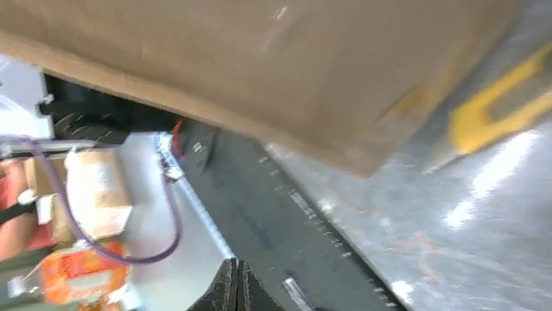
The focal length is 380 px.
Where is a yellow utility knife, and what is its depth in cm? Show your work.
Pixel: (508, 107)
Edges: (480, 91), (509, 133)
Size in pixels = √((509 − 480)² + (133 − 91)²) = 51 px
Actual size ≈ 2.4 cm
Depth = focal length × actual size ÷ size in pixels = 380 × 2.4 ÷ 51 = 17.9 cm
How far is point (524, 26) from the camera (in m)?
0.16
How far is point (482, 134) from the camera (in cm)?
18.1
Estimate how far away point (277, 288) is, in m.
0.34
